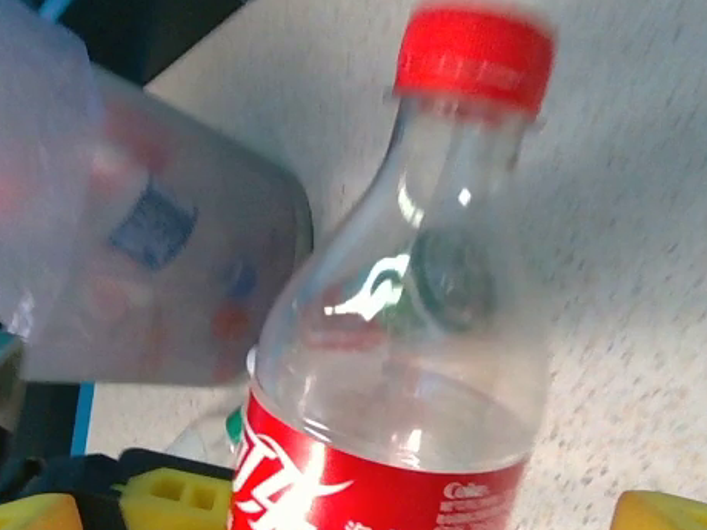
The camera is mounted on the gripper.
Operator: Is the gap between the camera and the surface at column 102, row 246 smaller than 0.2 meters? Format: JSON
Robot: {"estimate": false}
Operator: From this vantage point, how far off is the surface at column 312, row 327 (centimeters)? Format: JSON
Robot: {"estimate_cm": 12.3}
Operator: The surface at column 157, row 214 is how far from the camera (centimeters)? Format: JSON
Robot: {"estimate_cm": 38.2}
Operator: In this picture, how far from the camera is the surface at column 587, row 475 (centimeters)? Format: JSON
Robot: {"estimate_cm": 28.8}
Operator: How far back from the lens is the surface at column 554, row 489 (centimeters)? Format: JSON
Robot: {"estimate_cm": 29.8}
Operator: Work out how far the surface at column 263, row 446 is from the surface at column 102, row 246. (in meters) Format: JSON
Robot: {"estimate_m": 0.268}
